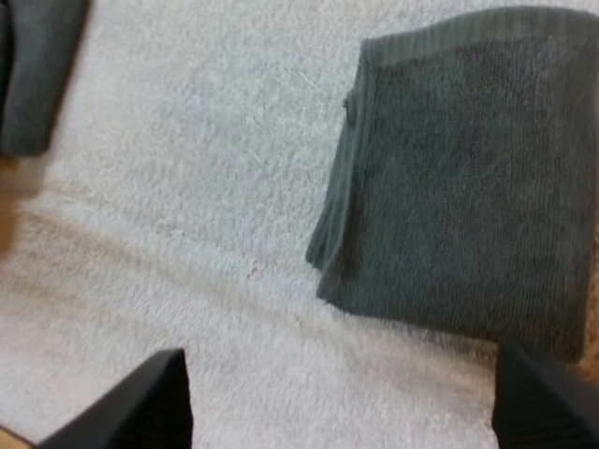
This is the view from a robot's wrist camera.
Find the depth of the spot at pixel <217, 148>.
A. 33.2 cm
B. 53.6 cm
A
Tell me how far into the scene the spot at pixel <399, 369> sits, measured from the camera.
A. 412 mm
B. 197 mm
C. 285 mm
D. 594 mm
C
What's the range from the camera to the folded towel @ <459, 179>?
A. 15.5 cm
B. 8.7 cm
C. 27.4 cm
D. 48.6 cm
C
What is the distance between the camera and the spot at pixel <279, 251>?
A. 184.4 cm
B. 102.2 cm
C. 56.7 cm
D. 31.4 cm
D
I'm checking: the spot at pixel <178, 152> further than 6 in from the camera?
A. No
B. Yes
B
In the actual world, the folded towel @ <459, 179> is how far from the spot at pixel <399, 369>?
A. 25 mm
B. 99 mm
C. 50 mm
B
